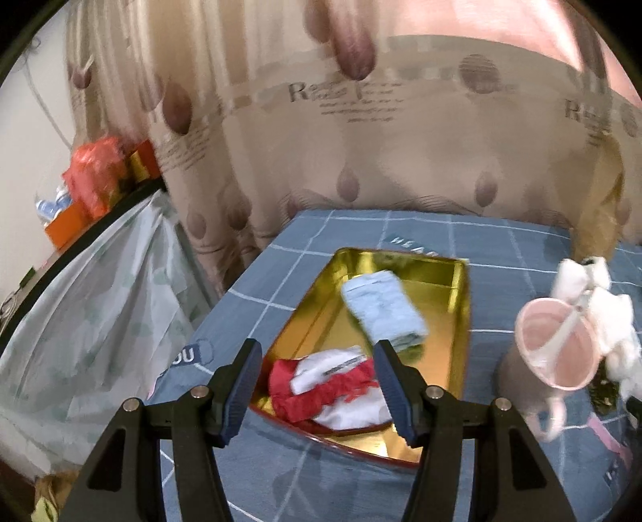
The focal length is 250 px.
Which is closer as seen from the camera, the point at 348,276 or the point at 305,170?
the point at 348,276

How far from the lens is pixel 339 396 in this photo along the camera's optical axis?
0.650 feet

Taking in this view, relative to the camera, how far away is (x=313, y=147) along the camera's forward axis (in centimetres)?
46.0

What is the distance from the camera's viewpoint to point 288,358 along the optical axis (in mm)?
251

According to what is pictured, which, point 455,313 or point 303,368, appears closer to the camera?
point 303,368

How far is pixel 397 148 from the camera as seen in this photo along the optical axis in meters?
0.40

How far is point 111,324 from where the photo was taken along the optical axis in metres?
0.47

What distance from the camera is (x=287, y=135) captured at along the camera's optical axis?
457 mm

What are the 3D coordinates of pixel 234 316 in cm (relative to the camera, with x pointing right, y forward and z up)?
(-11.7, 33.3, -5.6)

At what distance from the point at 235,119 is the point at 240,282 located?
330 mm

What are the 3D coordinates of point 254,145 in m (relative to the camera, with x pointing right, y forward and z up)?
(-0.133, 0.462, 0.281)

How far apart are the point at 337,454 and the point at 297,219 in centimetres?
45.9

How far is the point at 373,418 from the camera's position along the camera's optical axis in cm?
17.7

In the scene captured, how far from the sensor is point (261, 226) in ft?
1.92

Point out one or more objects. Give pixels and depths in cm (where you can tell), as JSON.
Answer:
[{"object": "folded light-blue towel", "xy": [381, 313], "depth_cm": 25.2}, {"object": "gold tray", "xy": [462, 305]}]

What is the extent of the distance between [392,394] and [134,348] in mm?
729

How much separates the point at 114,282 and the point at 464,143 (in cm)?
85.7
